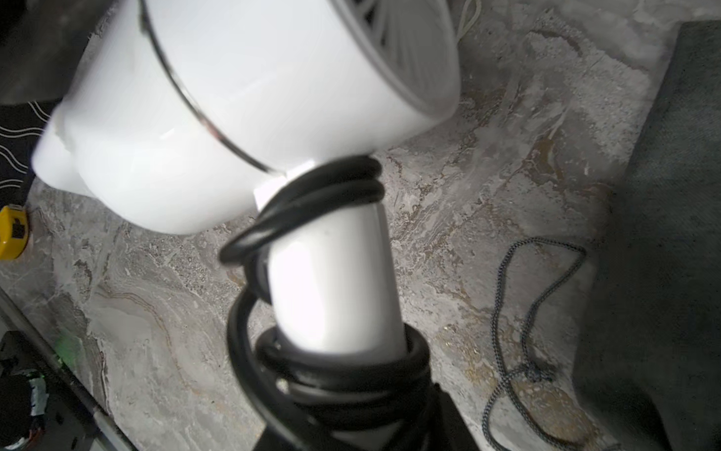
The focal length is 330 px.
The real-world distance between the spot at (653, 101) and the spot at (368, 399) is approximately 24.6 cm.
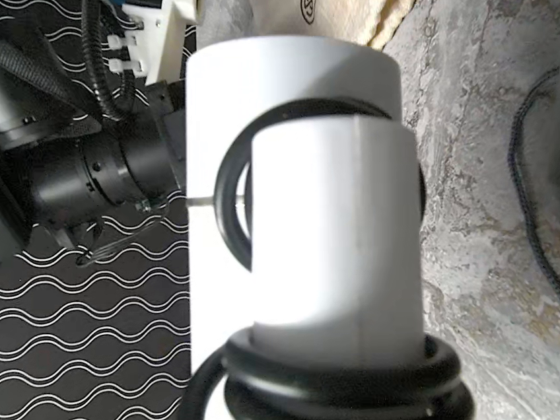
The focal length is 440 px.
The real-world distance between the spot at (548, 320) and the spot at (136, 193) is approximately 28.3 cm.
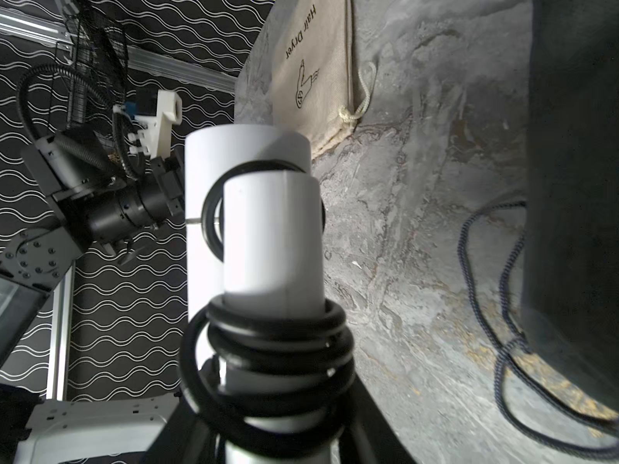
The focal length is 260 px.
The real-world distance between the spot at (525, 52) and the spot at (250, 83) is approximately 58.0 cm.
